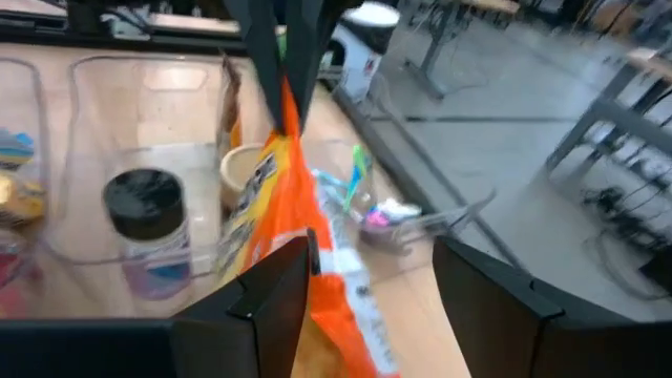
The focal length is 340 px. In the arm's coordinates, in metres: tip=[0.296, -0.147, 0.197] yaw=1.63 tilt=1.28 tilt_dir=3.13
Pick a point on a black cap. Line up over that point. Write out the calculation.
Black cap: pixel (143, 192)
Where the gripper would land: below the picture
Error right in the picture ≈ -0.115 m
Error up in the picture ≈ 0.085 m
Picture right, in the arm's axes = (cos(yaw), sin(yaw)) = (cos(1.63), sin(1.63)) = (-0.059, 0.998)
Picture up, in the arm's axes = (-sin(yaw), cos(yaw)) = (-0.998, -0.059)
Move = error right * picture right + error up * picture up = -0.115 * (-0.059, 0.998) + 0.085 * (-0.998, -0.059) = (-0.078, -0.120) m
Target = tip + move = (0.296, -0.147) + (-0.078, -0.120) = (0.218, -0.267) m
Distance to move = sqrt((-0.078)^2 + (-0.120)^2) = 0.143 m
Lined up to begin with (within 0.02 m)? 0.143 >= 0.02, so no
